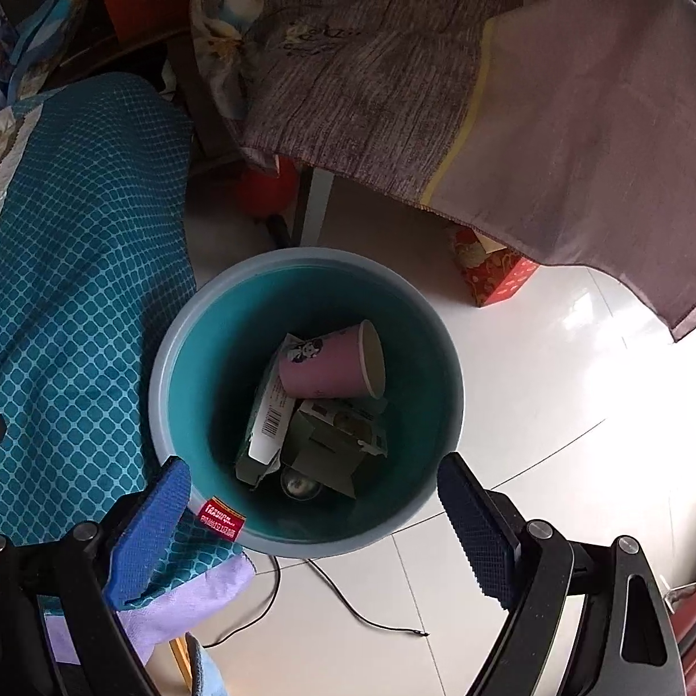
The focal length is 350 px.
To get the crushed olive box located at (331, 450) over to the red patterned box located at (496, 274), would it have to move closer to the camera or farther from the camera?
Farther
Going by the photo, to move the red patterned box located at (496, 274) to where the crushed olive box located at (331, 450) is, would you go right or left?
Left
For a robot that picked up the red patterned box located at (496, 274), which way would it carry it to reach the teal checked cloth located at (81, 285), left or right in the frame?
Left
Taking the red patterned box located at (496, 274) as the fixed target, in which direction, right or left, must the teal bin located at (211, 342) travel within the frame?
Right
Does moving the red patterned box located at (496, 274) to where the grey-brown cloth located at (490, 114) is mean moving it farther from the camera or closer to the camera?
Closer
Which side of the pink paper cup is the red patterned box located at (496, 274) on in the image, left or right?
Right
